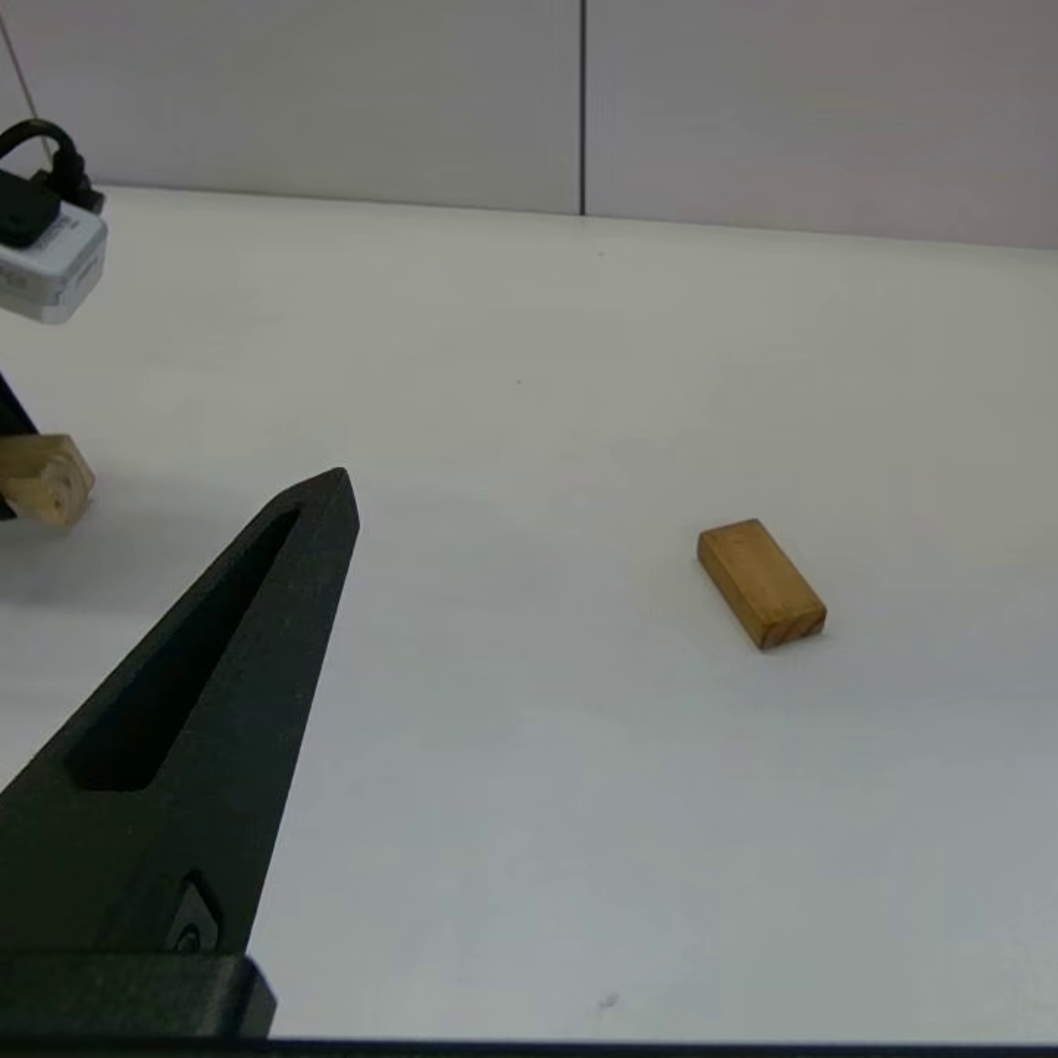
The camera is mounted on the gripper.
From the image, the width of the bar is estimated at 0.031 metres.
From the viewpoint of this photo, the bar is 0.370 metres away.
